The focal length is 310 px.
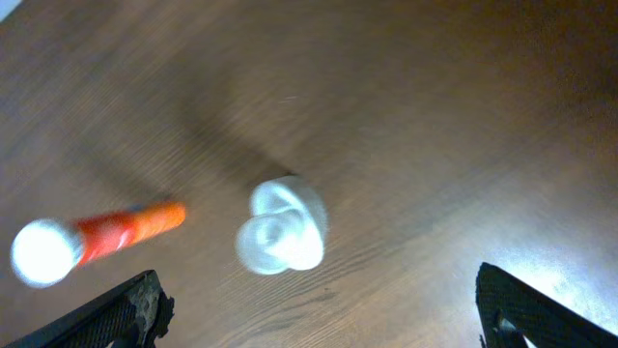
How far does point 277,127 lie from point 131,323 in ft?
0.73

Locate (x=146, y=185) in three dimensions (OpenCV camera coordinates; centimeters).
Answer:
(-15.7, 1.2, 30.5)

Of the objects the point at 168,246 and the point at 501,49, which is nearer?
the point at 501,49

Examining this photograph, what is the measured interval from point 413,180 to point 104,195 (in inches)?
11.78

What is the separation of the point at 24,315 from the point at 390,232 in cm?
39.1

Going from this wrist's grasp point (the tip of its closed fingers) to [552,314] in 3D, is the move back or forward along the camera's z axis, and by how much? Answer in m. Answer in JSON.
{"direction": "back", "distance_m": 0.029}

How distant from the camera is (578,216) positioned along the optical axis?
263 millimetres

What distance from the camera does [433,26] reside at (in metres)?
0.27

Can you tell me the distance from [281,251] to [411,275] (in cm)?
17.1

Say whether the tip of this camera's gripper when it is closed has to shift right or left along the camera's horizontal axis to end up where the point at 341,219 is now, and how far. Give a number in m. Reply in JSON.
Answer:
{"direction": "right", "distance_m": 0.032}

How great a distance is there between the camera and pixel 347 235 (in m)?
0.29

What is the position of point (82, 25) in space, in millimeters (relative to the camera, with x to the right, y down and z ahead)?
(-220, -145, 305)

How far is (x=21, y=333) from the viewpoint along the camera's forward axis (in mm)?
333

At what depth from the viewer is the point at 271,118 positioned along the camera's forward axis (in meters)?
0.29

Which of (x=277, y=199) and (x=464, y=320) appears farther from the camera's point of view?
(x=464, y=320)

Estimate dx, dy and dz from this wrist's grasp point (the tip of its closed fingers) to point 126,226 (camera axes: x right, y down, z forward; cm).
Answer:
(-12.9, 0.4, 12.9)

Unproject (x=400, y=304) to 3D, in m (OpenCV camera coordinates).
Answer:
(0.086, 0.119, 0.284)

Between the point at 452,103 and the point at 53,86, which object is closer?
the point at 452,103

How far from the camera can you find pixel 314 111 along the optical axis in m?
0.28

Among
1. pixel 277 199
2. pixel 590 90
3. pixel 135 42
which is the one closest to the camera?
pixel 277 199

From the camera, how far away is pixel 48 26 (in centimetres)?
31.0

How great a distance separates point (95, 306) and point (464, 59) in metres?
0.30

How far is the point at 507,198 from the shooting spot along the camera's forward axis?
268 mm

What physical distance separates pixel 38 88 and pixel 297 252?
330 mm

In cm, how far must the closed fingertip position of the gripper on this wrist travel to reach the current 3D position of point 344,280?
20.7

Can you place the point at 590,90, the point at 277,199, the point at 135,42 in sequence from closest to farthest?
the point at 277,199 < the point at 590,90 < the point at 135,42

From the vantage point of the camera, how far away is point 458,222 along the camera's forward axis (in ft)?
0.90
